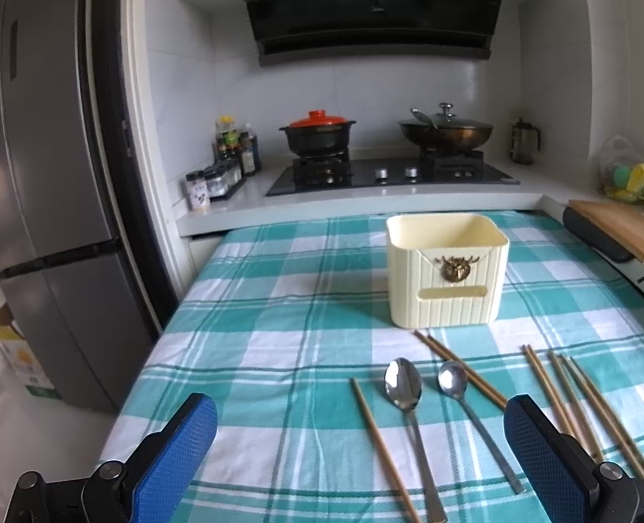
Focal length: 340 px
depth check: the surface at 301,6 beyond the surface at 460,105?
no
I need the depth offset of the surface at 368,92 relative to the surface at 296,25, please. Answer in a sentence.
The depth of the surface at 368,92 exceeds that of the surface at 296,25 by 247 mm.
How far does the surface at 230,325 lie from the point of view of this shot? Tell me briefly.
The surface at 230,325 is at a depth of 530 mm.
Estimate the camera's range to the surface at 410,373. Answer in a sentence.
The picture puts the surface at 410,373 at a depth of 366 mm.
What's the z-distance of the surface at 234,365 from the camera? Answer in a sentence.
The z-distance from the camera to the surface at 234,365 is 446 mm.
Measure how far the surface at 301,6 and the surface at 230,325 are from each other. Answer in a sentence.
The surface at 301,6 and the surface at 230,325 sit about 1068 mm from each other.
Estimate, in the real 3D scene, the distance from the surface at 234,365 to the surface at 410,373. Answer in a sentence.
Measured point to point, the surface at 234,365 and the surface at 410,373 are 237 mm apart.
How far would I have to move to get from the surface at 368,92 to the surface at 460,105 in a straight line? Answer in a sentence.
Going straight from the surface at 368,92 to the surface at 460,105 covers 382 mm.
